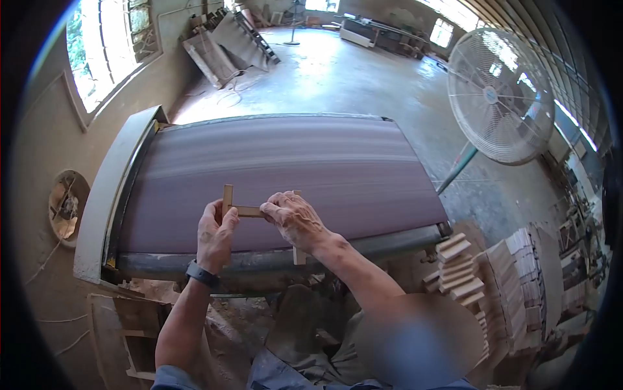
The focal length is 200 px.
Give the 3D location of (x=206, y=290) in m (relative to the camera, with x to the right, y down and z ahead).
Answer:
(-0.172, 0.146, 0.257)

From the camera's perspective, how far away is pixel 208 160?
0.488 meters

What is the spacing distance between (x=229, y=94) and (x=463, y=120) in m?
2.619

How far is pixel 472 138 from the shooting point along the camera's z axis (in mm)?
655

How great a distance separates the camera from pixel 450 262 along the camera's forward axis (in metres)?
0.467

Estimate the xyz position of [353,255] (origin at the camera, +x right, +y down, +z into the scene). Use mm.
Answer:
(61, 91, 309)

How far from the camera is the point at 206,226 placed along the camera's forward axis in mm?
284

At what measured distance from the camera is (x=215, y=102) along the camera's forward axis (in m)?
2.089

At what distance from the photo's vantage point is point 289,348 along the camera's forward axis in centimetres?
39.9

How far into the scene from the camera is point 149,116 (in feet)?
1.761

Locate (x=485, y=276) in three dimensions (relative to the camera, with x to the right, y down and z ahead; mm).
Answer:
(726, 334, 563)

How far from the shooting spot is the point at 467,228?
2.301 feet

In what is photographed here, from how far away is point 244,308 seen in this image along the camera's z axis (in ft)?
3.177
